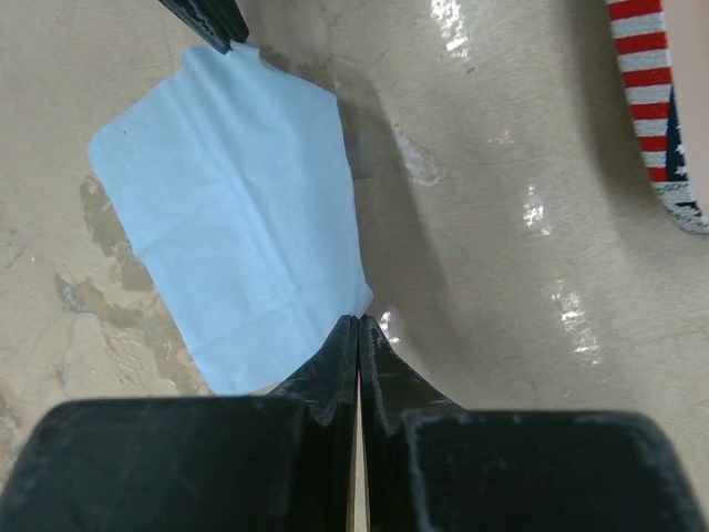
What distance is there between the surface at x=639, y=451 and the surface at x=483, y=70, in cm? ~15.2 cm
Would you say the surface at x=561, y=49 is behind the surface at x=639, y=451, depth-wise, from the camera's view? yes
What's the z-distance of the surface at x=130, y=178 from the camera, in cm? ~20.0 cm
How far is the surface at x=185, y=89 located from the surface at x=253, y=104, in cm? ~3.5 cm
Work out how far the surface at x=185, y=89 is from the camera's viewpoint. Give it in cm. ~18.5 cm
